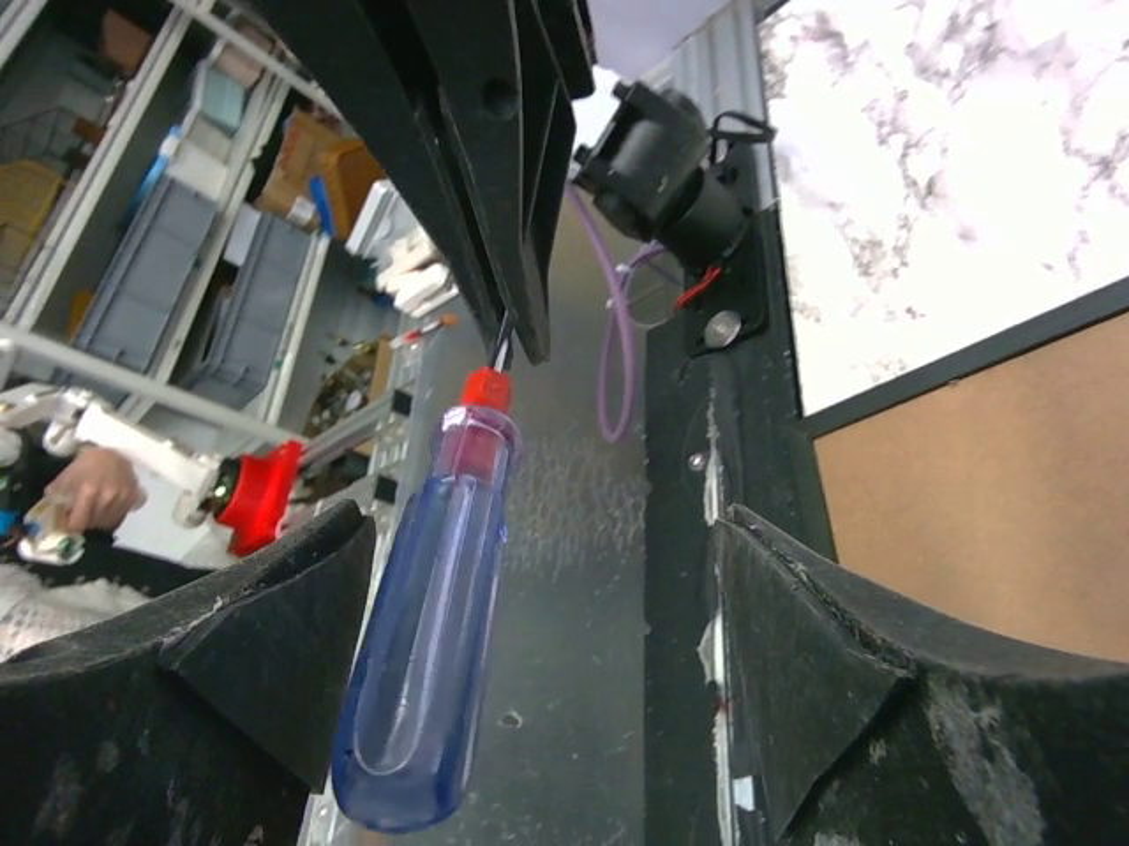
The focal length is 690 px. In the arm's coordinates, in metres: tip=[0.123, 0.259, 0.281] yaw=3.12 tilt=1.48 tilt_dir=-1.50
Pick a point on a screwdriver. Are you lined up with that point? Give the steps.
Screwdriver: pixel (417, 686)
Going straight down, the gripper lands at: (543, 518)
Error right in the picture ≈ 0.008 m (measured parallel to the ground, though from here the point appears left of the landing spot)
Error up in the picture ≈ -0.041 m
Picture right, in the arm's axes = (cos(yaw), sin(yaw)) = (cos(3.12), sin(3.12)) = (-1.000, 0.022)
Picture up, in the arm's axes = (-sin(yaw), cos(yaw)) = (-0.022, -1.000)
Move = error right * picture right + error up * picture up = 0.008 * (-1.000, 0.022) + (-0.041) * (-0.022, -1.000) = (-0.007, 0.041) m
New position = tip + move = (0.123, 0.259) + (-0.007, 0.041) = (0.116, 0.300) m
Distance to move = sqrt((-0.007)^2 + 0.041^2) = 0.042 m
Lined up (within 0.02 m)? 0.042 >= 0.02, so no
